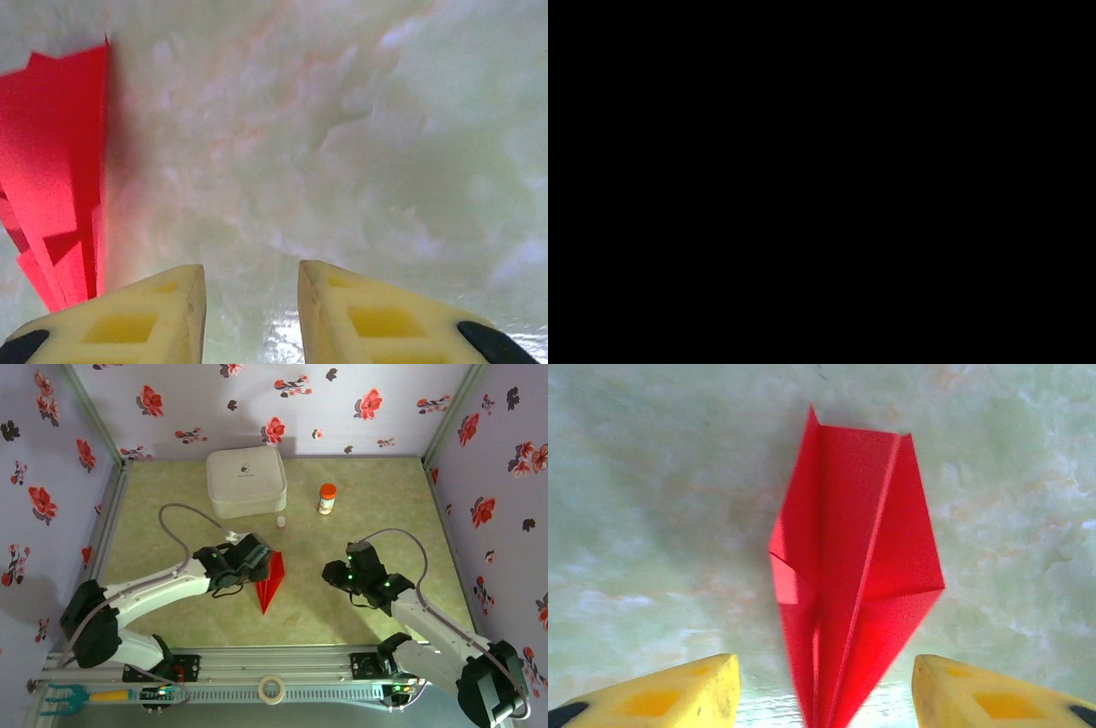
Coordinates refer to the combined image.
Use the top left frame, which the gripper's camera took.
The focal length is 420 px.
(1) Is the paper plane at pixel (49, 154) inside 0.4 meters of the manipulator's finger tips?
Solution: yes
